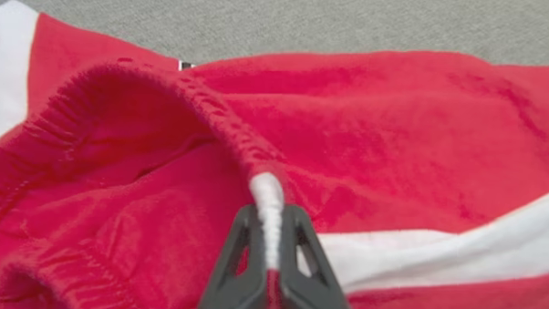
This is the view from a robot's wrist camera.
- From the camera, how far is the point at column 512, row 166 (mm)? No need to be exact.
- Approximately 158 mm
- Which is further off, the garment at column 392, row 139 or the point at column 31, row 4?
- The point at column 31, row 4
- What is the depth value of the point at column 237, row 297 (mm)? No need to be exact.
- Approximately 76 mm
